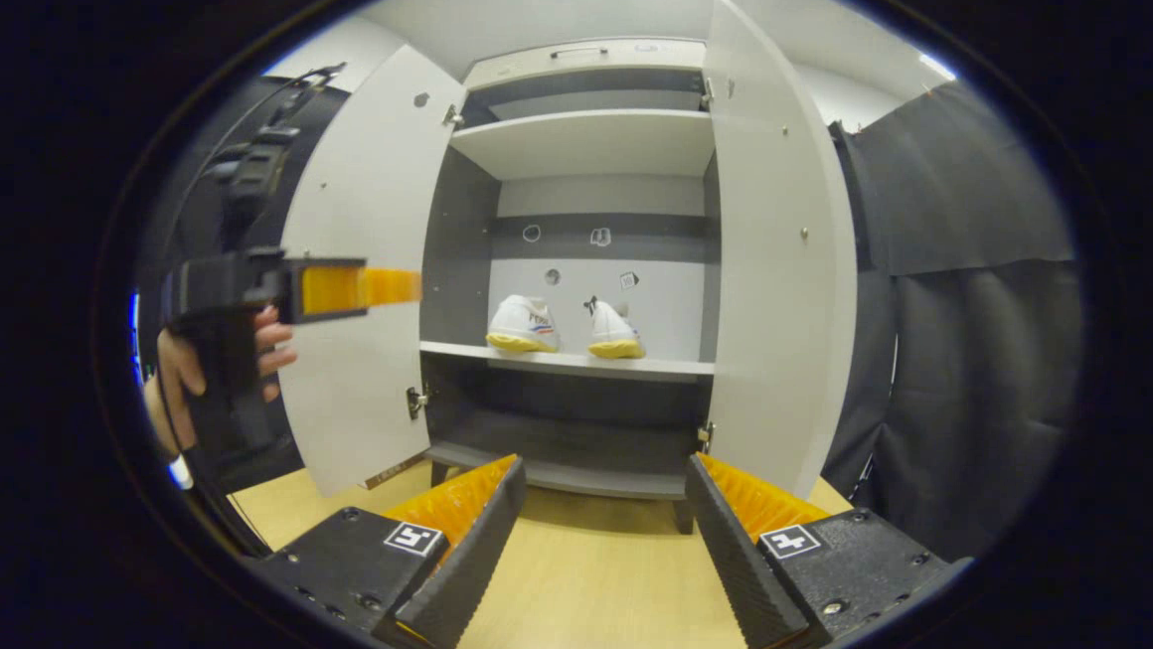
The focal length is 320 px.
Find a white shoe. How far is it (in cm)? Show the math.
Position in the image: (520, 329)
Endpoints: (490, 323), (554, 323)
Size in pixels = 554 − 490 = 64 px
Physical size ≈ 9.1 cm
Distance = focal length × physical size / size in pixels = 320 × 9.1 / 64 = 45.5 cm
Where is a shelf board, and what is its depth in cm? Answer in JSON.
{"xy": [595, 140], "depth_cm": 48.4}
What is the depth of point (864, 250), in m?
0.77
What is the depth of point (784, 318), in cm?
20.2
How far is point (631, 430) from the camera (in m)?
0.61
